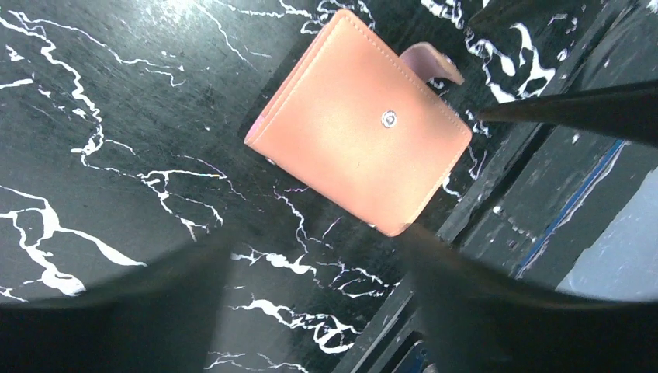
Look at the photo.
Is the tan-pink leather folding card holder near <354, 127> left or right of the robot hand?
Right
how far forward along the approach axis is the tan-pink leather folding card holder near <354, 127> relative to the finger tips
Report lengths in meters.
About 0.049 m
